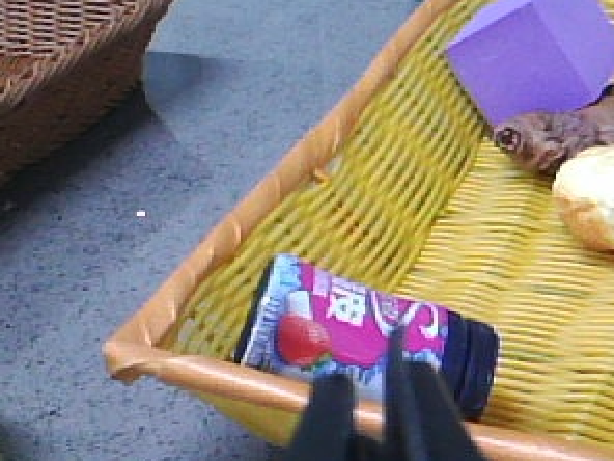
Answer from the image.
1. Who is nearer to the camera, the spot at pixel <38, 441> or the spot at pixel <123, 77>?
the spot at pixel <38, 441>
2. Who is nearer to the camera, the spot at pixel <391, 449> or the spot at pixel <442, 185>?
the spot at pixel <391, 449>
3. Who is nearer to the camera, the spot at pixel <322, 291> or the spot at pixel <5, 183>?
the spot at pixel <322, 291>
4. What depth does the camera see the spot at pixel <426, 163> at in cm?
~48.7 centimeters
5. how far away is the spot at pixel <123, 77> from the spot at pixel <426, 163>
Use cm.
~22.3 centimeters
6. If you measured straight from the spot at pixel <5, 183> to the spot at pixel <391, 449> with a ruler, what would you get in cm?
~49.4 centimeters
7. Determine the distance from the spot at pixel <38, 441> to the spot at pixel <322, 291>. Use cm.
~13.4 centimeters
